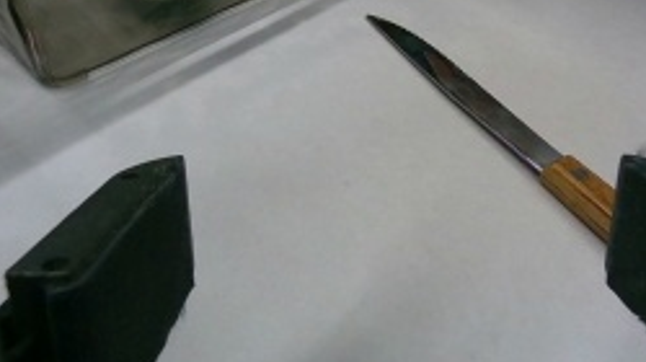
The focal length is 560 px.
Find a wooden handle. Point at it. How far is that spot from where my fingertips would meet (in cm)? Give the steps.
Where the fingertips would meet: at (407, 180), depth ≈ 11.2 cm
Wooden handle: at (574, 184), depth ≈ 18.4 cm
Ahead = object depth - fingertip depth = 18.4 - 11.2 = 7.2 cm
Right of the fingertips ≈ 6.2 cm
Down from the fingertips ≈ 0.6 cm
Distance = √(ahead² + right² + down²) = √(7.2² + 6.2² + 0.6²) = 9.5 cm
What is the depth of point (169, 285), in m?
0.087
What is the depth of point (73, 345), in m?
0.063
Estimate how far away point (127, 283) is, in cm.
7.3
